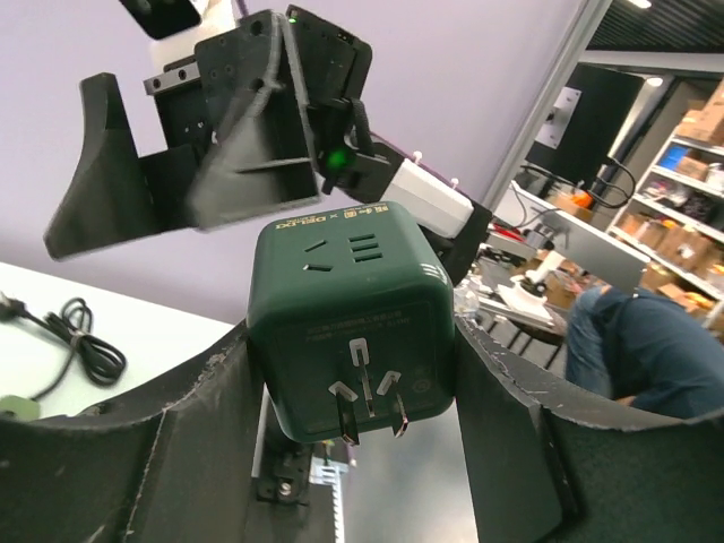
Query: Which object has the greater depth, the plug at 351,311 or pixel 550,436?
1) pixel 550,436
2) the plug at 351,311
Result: 2
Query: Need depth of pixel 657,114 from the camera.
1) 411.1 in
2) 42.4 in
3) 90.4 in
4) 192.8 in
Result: 4
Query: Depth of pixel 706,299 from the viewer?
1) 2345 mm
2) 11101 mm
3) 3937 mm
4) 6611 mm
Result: 3
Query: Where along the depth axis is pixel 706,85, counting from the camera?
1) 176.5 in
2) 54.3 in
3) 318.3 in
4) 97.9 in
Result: 1
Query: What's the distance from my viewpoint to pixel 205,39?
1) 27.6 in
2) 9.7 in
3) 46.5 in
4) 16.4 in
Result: 2
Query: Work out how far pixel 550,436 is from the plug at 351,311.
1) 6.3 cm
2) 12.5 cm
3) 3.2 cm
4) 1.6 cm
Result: 1
